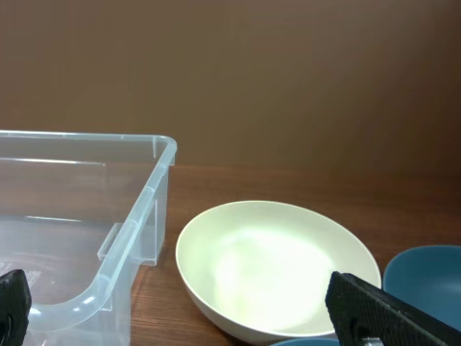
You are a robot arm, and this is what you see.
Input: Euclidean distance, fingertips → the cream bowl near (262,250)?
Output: Around 32.1 centimetres to the cream bowl near (262,250).
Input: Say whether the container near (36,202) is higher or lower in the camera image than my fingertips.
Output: The container near (36,202) is higher in the camera image.
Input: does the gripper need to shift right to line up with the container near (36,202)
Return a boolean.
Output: false
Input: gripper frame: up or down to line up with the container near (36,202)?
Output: It's down.
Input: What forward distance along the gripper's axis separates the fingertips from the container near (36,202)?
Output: 32.0 centimetres.
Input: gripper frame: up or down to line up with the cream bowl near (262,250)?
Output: You'd move down.
